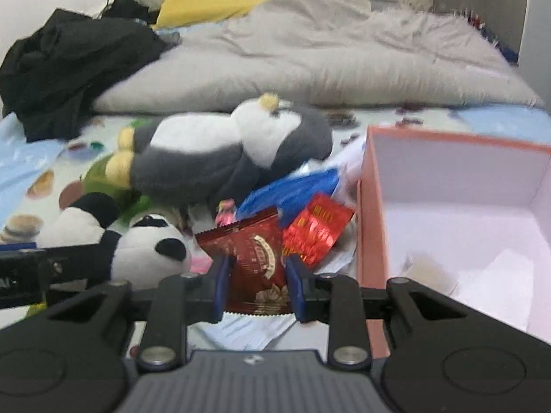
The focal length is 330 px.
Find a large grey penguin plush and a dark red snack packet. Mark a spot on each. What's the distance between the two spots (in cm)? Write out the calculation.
Large grey penguin plush: at (182, 159), depth: about 41.2 cm
Dark red snack packet: at (258, 284), depth: about 13.8 cm
Difference across the image: about 12.0 cm
Depth difference = 41.2 - 13.8 = 27.4 cm
Straight-line distance = sqrt(difference across the image^2 + depth difference^2) = sqrt(12.0^2 + 27.4^2) = 29.9 cm
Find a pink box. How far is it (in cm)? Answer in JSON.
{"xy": [462, 199], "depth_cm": 42.5}
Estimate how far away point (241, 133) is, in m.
0.46
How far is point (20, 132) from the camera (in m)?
0.75
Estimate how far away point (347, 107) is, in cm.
69.3
